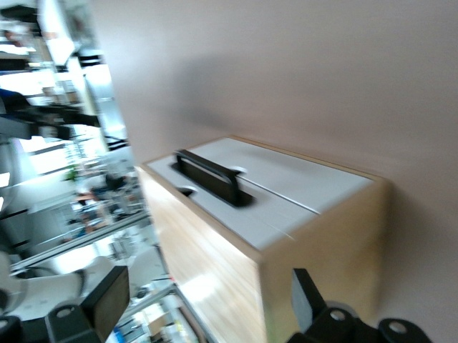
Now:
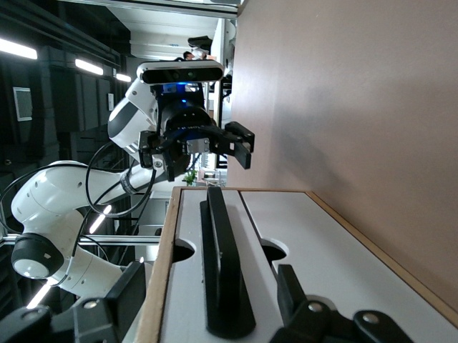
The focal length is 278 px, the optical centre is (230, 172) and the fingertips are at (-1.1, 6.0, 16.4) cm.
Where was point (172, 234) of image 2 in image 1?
[170, 185]
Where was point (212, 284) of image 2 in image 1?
[225, 194]
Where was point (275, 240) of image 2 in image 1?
[234, 167]
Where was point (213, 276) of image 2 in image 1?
[223, 190]
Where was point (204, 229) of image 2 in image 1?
[190, 176]
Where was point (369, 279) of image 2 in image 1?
[293, 166]
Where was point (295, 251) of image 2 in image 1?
[250, 168]
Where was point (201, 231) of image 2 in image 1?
[188, 178]
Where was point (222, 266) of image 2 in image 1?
[230, 179]
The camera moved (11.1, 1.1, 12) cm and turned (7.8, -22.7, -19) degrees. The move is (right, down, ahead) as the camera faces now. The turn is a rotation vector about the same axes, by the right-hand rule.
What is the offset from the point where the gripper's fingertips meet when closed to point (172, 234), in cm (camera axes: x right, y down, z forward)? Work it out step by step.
Match in image 1: (170, 185)
Lens distortion: small
With the camera's turn undone = (170, 185) rotated by (-7.8, 22.7, 19) degrees = (272, 221)
Shift in x = 272 - 172 = 100 px
Pixels from centre = 272 - 230 = 42 px
Depth = (focal length * move right - pixels from centre * move ahead) / shift = (278 * 11.1 - 42 * 12) / 100 = (3085.8 - 504) / 100 = 2581.8 / 100 = 25.8 cm
Right of the camera = (x - centre x) * depth / focal length = (172 - 230) * 25.8 / 278 = -5.4 cm
Down from the camera = (y - centre y) * depth / focal length = (234 - 172) * 25.8 / 278 = 5.8 cm
From the fingertips = (right, down, depth) - fingertips = (-5.4, 5.8, 25.8) - (-1.1, 6.0, 16.4) = (-4.3, -0.2, 9.4) cm
Is that point where the fingertips would close? no
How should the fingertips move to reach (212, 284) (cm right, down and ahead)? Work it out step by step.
Match in image 1: (225, 194)
Lens distortion: small
With the camera's turn undone = (225, 194) rotated by (-7.8, 22.7, 19) degrees = (325, 252)
Shift in x = 325 - 212 = 113 px
Pixels from centre = 325 - 230 = 95 px
Depth = (focal length * move right - pixels from centre * move ahead) / shift = (278 * 11.1 - 95 * 12) / 113 = (3085.8 - 1140) / 113 = 1945.8 / 113 = 17.2 cm
Right of the camera = (x - centre x) * depth / focal length = (212 - 230) * 17.2 / 278 = -1.1 cm
Down from the camera = (y - centre y) * depth / focal length = (284 - 172) * 17.2 / 278 = 6.9 cm
From the fingertips = (right, down, depth) - fingertips = (-1.1, 6.9, 17.2) - (-1.1, 6.0, 16.4) = (0.0, 0.9, 0.8) cm
Is that point where the fingertips would close? maybe
